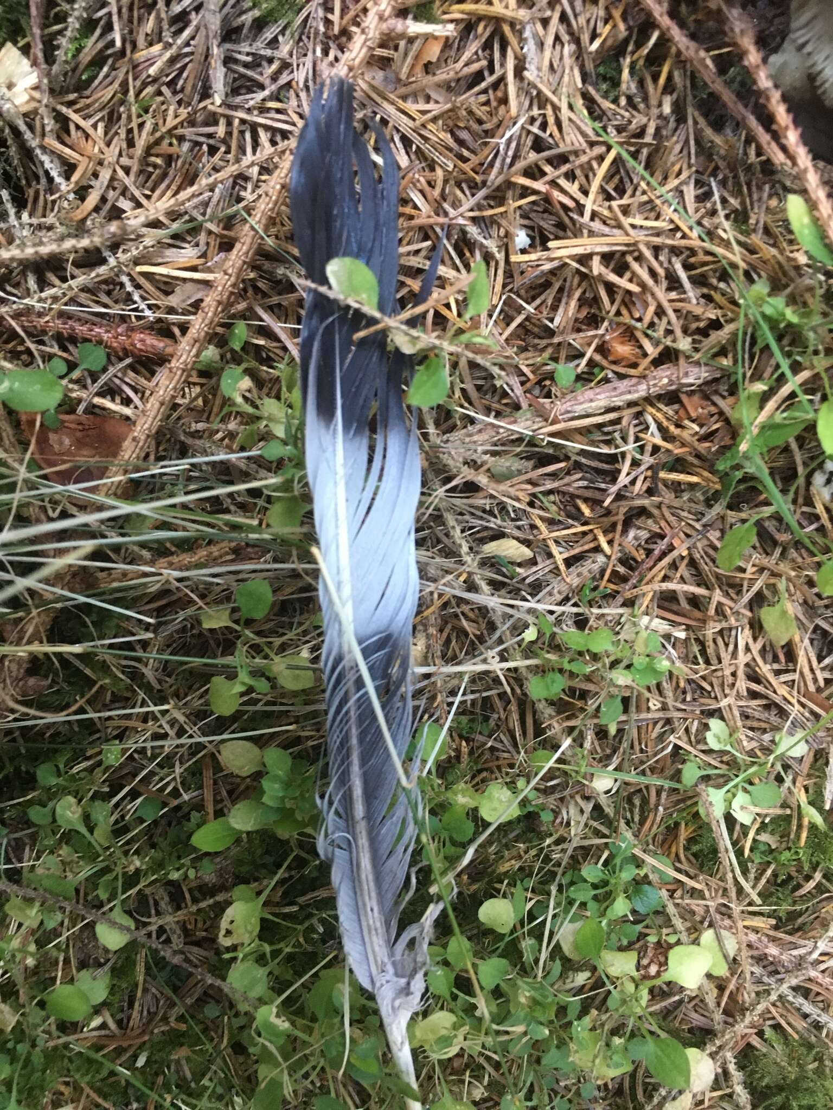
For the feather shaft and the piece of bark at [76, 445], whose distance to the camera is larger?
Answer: The piece of bark.
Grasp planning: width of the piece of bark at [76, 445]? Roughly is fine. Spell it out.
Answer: Thirteen millimetres.
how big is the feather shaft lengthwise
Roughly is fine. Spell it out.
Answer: One hundred fifty-three millimetres.
